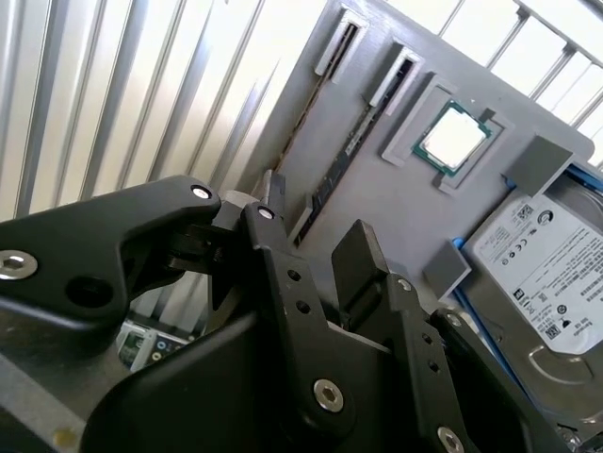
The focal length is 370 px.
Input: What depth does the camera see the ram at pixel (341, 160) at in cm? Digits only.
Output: 24.2
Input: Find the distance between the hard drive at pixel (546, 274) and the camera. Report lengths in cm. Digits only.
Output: 21.2
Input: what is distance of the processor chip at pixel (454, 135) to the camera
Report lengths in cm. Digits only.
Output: 23.5
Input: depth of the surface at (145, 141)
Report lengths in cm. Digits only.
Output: 25.2
